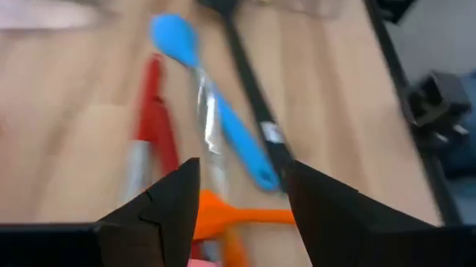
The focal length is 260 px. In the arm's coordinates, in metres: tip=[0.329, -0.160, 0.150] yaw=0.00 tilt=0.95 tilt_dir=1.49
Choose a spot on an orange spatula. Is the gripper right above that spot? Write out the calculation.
Orange spatula: pixel (242, 217)
Spot straight below the gripper: (215, 231)
Offset right in the image: about 0.021 m
Offset up in the image: about 0.011 m
Image right, in the arm's axes = (cos(yaw), sin(yaw)) = (cos(0.00), sin(0.00)) = (1.000, 0.000)
Image up, in the arm's axes = (-sin(yaw), cos(yaw)) = (0.000, 1.000)
Move = offset right * image right + offset up * image up = 0.021 * (1.000, 0.000) + 0.011 * (0.000, 1.000) = (0.021, 0.011) m
Target = tip + move = (0.329, -0.160) + (0.021, 0.011) = (0.350, -0.149) m
Distance to move = sqrt(0.021^2 + 0.011^2) = 0.024 m
Lined up (within 0.02 m)? 0.024 >= 0.02, so no
